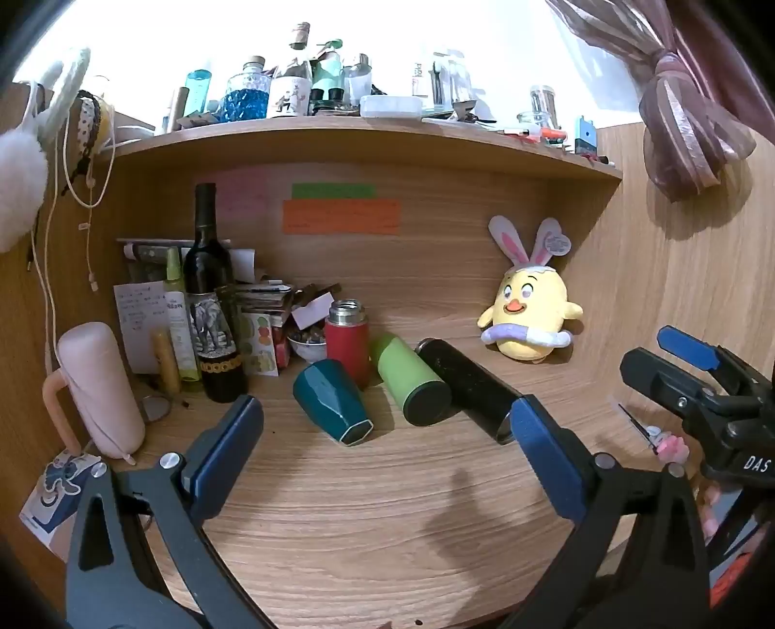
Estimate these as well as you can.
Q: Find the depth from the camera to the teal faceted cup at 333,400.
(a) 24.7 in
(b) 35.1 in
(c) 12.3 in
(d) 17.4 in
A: c
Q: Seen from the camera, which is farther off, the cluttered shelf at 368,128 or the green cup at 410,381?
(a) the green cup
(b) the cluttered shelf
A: a
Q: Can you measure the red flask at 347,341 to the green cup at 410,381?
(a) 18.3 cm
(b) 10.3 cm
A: b
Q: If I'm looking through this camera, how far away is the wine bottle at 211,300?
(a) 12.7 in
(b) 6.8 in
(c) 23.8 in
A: a
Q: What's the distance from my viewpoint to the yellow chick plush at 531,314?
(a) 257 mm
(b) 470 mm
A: b
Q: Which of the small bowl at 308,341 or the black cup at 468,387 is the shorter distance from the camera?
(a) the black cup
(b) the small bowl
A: a
